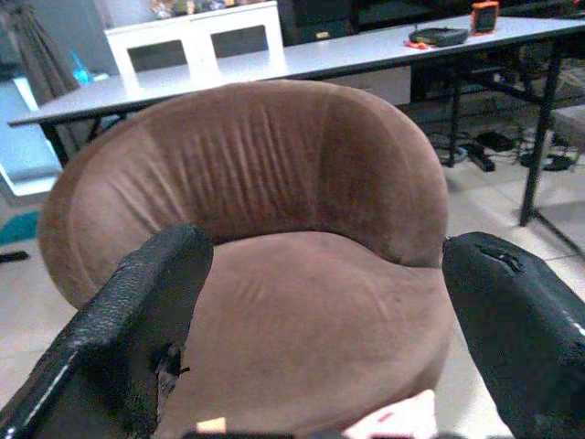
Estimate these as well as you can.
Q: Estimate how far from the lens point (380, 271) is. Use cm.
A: 81.1 centimeters.
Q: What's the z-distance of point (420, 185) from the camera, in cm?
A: 75.1 centimeters.
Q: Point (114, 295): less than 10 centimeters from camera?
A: Yep.
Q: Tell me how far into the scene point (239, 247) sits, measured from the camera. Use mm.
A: 957 millimeters.
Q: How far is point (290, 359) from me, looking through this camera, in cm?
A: 62.9 centimeters.
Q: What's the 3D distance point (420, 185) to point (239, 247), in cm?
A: 46.7 centimeters.
